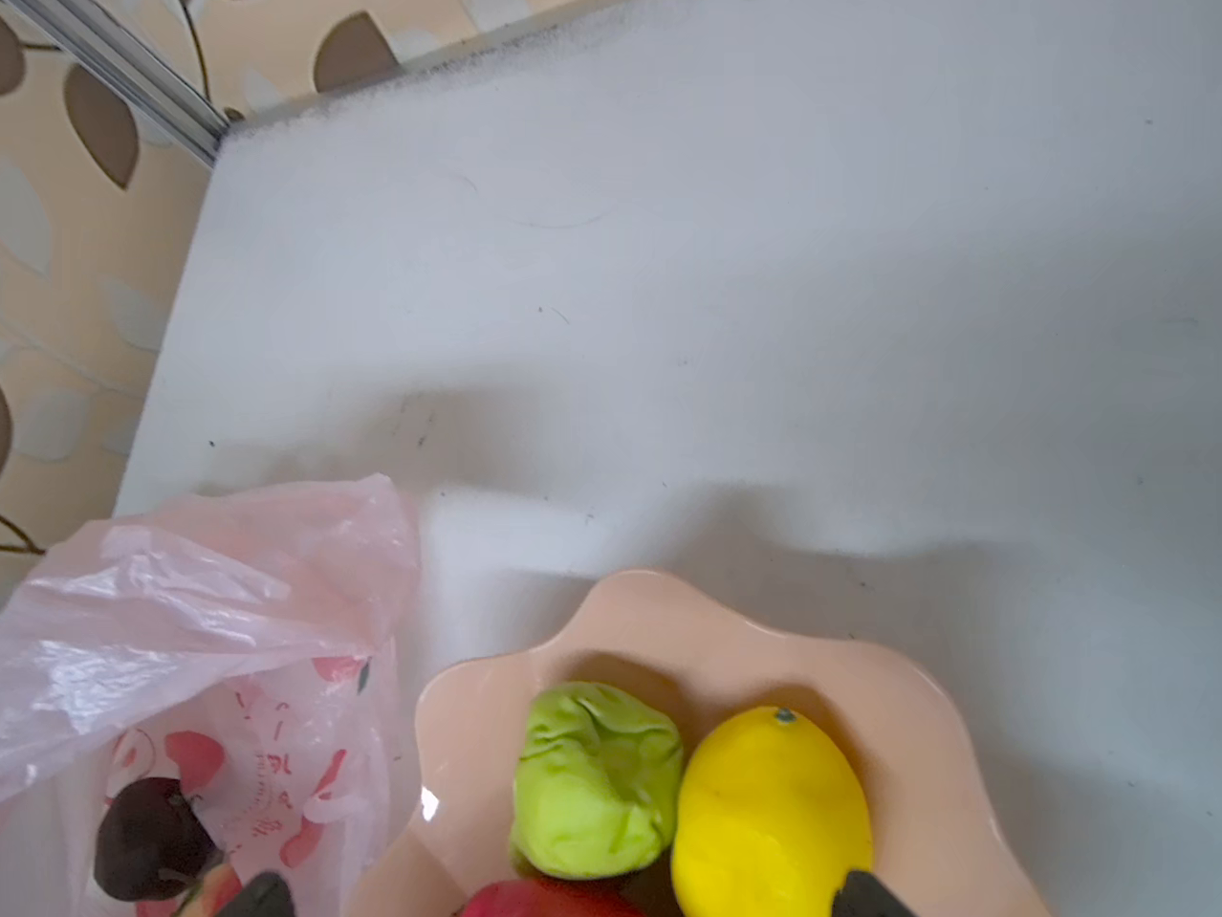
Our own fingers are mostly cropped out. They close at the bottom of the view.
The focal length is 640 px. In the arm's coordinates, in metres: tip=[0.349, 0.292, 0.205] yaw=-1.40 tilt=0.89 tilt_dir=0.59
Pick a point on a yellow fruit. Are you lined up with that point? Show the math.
Yellow fruit: pixel (773, 838)
Where the gripper would land, going straight down: (730, 835)
Error right in the image ≈ 0.012 m
Error up in the image ≈ 0.000 m
Image right, in the arm's axes = (cos(yaw), sin(yaw)) = (cos(-1.40), sin(-1.40)) = (0.170, -0.985)
Image up, in the arm's axes = (-sin(yaw), cos(yaw)) = (0.985, 0.170)
Move = error right · image right + error up · image up = 0.012 · (0.170, -0.985) + 0.000 · (0.985, 0.170) = (0.002, -0.012) m
Goal = tip + move = (0.349, 0.292) + (0.002, -0.012) = (0.351, 0.280) m
Distance to move = √(0.002² + (-0.012)²) = 0.012 m
Lined up (within 0.02 m)? 0.012 < 0.02, so yes
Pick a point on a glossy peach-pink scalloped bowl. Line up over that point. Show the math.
Glossy peach-pink scalloped bowl: pixel (651, 639)
Where the gripper would land, going straight down: (730, 835)
Error right in the image ≈ -0.029 m
Error up in the image ≈ 0.063 m
Image right, in the arm's axes = (cos(yaw), sin(yaw)) = (cos(-1.40), sin(-1.40)) = (0.170, -0.985)
Image up, in the arm's axes = (-sin(yaw), cos(yaw)) = (0.985, 0.170)
Move = error right · image right + error up · image up = -0.029 · (0.170, -0.985) + 0.063 · (0.985, 0.170) = (0.057, 0.039) m
Goal = tip + move = (0.349, 0.292) + (0.057, 0.039) = (0.406, 0.331) m
Distance to move = √(0.057² + 0.039²) = 0.069 m
Lined up before the move (within 0.02 m)? 0.069 ≥ 0.02, so no
